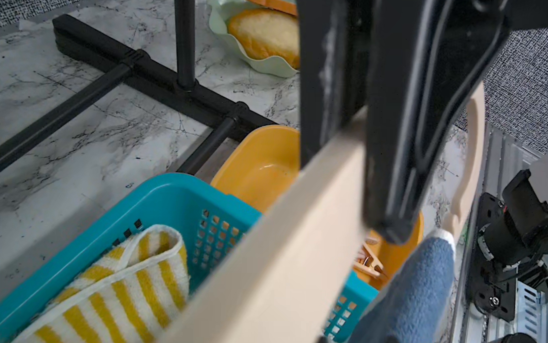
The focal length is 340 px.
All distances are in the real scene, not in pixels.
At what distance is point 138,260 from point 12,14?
0.457 m

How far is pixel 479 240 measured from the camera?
449 millimetres

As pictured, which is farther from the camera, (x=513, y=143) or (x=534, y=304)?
(x=513, y=143)

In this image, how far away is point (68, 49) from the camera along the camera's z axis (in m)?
0.514

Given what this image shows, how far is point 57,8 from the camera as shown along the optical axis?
57.8 cm

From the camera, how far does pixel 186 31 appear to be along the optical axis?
0.427m

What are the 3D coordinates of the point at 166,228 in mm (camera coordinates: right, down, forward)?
(-80, 42, 293)

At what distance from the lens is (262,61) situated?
1.793 ft

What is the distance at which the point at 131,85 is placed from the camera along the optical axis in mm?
509

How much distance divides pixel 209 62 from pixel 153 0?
16.4 cm

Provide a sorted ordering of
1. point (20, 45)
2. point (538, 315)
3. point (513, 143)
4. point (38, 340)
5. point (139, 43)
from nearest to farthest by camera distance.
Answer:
point (38, 340), point (538, 315), point (20, 45), point (139, 43), point (513, 143)

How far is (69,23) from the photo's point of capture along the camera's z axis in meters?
0.503

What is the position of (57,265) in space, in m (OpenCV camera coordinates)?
(-0.140, 0.058, 0.266)

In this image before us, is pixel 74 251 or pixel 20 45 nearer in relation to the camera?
pixel 74 251

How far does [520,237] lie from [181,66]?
0.481 metres

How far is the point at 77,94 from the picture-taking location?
0.461 m

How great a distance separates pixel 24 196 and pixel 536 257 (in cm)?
58.2

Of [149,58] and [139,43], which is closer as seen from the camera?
[149,58]

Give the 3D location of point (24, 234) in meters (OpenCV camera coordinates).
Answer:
(-0.227, 0.054, 0.381)

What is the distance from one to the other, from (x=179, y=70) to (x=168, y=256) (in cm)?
26.2

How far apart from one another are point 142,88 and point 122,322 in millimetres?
315

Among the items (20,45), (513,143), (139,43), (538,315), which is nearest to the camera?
(538,315)

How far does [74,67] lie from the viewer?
51.1cm
